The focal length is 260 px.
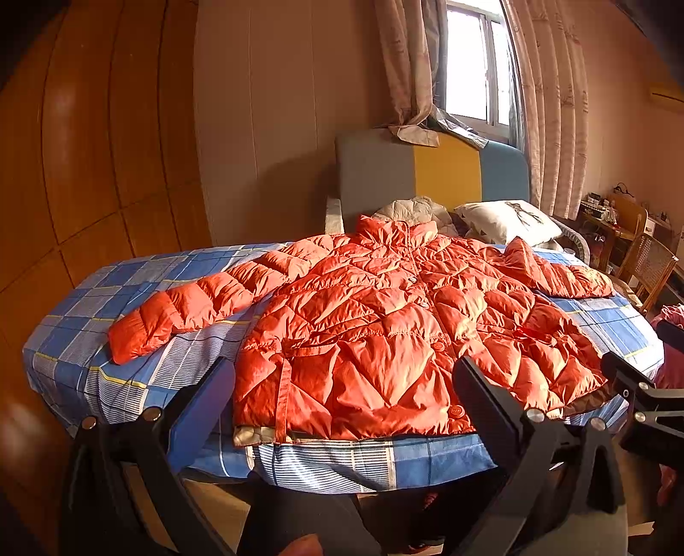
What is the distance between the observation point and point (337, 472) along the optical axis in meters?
0.239

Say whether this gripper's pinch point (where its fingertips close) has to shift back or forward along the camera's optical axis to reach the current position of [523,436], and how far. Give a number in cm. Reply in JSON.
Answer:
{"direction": "back", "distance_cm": 7.5}

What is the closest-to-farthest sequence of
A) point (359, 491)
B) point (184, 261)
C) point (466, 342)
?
point (359, 491)
point (466, 342)
point (184, 261)

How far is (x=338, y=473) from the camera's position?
239 mm

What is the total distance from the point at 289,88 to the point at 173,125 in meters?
0.714

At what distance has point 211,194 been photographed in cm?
155.4

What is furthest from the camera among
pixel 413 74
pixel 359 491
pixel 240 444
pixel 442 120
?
pixel 442 120

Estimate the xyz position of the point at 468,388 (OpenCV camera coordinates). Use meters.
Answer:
(0.051, 0.041, 0.093)

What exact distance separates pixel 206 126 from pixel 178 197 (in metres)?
0.520

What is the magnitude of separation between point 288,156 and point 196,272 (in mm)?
1123

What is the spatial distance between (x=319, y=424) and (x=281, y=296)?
0.251 meters

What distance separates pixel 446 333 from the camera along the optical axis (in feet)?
1.086

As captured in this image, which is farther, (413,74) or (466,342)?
(413,74)

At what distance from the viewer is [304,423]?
223 mm

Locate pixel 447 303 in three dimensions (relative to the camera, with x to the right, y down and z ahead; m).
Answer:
(0.166, 0.026, 0.393)

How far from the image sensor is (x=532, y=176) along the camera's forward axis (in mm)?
1182

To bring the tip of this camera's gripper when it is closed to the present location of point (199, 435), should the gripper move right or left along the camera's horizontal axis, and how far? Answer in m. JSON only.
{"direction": "left", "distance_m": 0.050}

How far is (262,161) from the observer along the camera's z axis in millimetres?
1449

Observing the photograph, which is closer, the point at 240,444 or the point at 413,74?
the point at 240,444

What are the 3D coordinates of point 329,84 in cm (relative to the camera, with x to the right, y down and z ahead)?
(-6.9, -115.9, 119.7)

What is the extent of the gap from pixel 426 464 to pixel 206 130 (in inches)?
74.63

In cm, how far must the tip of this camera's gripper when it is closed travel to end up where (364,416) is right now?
12.7

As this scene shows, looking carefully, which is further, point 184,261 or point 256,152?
point 256,152

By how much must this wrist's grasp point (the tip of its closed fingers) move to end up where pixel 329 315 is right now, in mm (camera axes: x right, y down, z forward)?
(-17, 7, 244)

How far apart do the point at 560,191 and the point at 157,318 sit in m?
2.083

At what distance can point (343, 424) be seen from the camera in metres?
0.224

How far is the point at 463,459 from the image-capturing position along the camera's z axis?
0.218 metres
